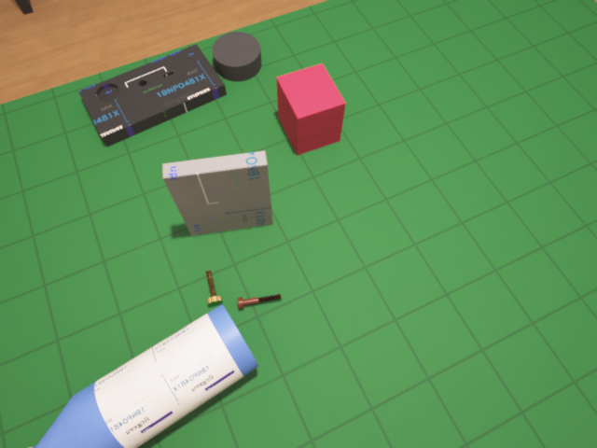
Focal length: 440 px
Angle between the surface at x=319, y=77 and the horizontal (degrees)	0 deg
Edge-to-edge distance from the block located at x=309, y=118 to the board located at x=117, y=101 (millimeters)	73 millimetres
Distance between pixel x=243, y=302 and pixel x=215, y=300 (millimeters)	27 millimetres
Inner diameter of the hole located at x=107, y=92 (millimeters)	28 millimetres
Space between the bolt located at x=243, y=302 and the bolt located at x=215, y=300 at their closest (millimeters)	14 millimetres
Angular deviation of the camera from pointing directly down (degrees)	26 deg
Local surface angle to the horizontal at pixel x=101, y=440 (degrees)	33 deg
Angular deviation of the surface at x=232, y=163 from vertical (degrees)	88 deg
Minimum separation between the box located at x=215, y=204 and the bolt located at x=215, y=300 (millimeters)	44 millimetres
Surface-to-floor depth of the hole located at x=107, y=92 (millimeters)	6 millimetres
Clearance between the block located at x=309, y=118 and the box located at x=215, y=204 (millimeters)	79 millimetres
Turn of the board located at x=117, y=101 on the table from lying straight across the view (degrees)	31 deg
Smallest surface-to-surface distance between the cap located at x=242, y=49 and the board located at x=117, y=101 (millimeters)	6 millimetres
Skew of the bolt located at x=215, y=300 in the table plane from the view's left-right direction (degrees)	74 deg
